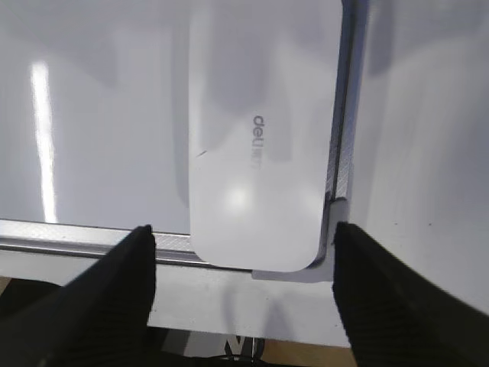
How far ahead along the tool axis is the eraser at (260, 144) from the TCP? [centimetres] 5.0 cm
How far should the hand move laterally to line up with the eraser at (260, 144)? [centimetres] 0.9 cm to the right
Up or down, and how much, to bring the fingers in line with the eraser at (260, 144) in the wrist camera picture? [centimetres] 1.6 cm up
